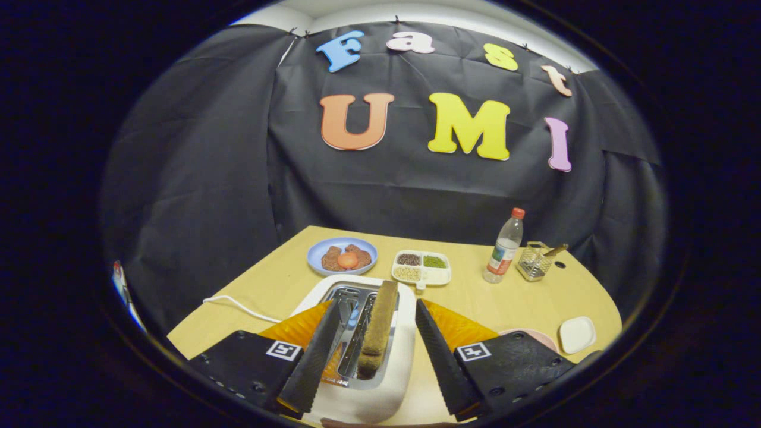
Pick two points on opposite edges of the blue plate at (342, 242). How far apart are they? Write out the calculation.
Actual size: about 20.4 cm
Opposite edges: (306, 258), (377, 254)
Size in the image = sqrt((377 - 306)^2 + (258 - 254)^2) = 71 px
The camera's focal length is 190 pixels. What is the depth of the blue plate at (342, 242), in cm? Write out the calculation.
Depth = focal length * actual size / size in the image = 190 * 20.4 / 71 = 54.6 cm
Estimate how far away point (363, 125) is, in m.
0.68
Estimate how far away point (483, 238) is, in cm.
76.0
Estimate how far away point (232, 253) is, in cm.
60.1
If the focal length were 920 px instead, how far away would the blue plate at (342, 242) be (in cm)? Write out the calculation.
Depth = focal length * actual size / size in the image = 920 * 20.4 / 71 = 264.3 cm
